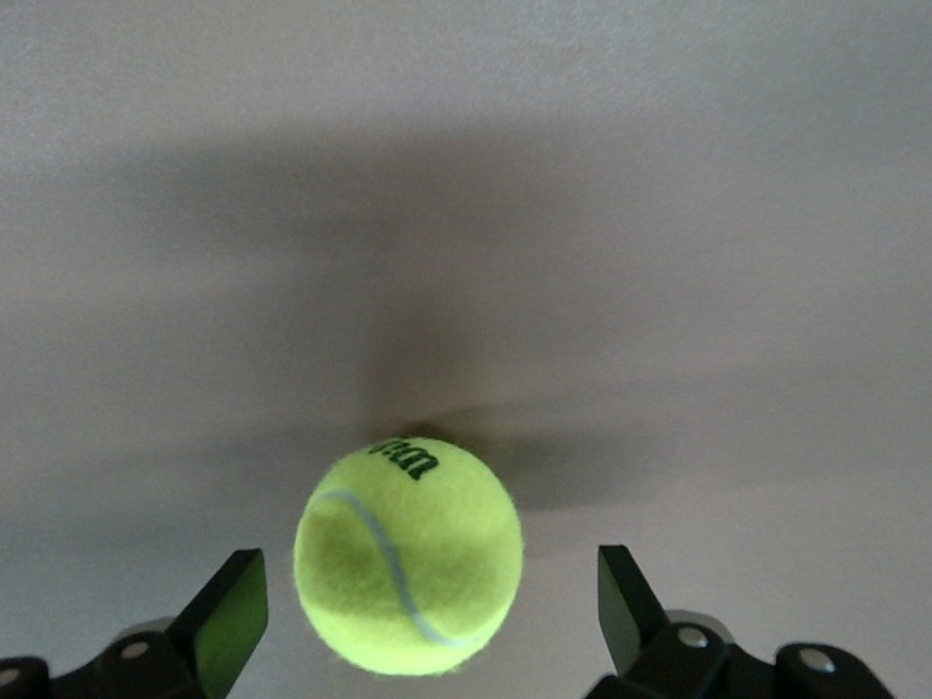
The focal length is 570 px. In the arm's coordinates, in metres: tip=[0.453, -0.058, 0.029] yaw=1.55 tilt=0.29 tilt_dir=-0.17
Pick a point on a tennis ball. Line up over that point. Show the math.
Tennis ball: pixel (409, 546)
Where the gripper would land: (432, 556)
Gap right in the picture: about -0.002 m
Gap up in the picture: about 0.023 m
Picture right, in the arm's axes = (cos(yaw), sin(yaw)) = (cos(1.55), sin(1.55)) = (0.021, 1.000)
Picture up, in the arm's axes = (-sin(yaw), cos(yaw)) = (-1.000, 0.021)
Move = gap right * picture right + gap up * picture up = -0.002 * (0.021, 1.000) + 0.023 * (-1.000, 0.021) = (-0.023, -0.002) m
Goal = tip + move = (0.453, -0.058) + (-0.023, -0.002) = (0.430, -0.060) m
Distance to move = sqrt((-0.023)^2 + (-0.002)^2) = 0.023 m
Already lined up (within 0.02 m)? 0.023 >= 0.02, so no
